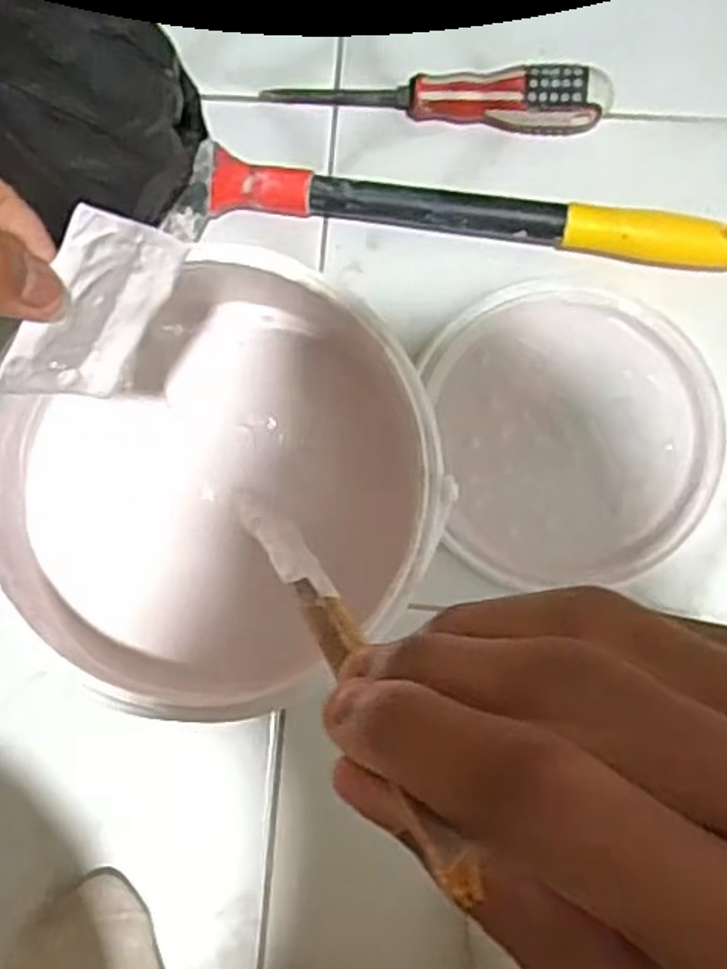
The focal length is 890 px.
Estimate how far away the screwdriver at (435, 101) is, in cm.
51.7
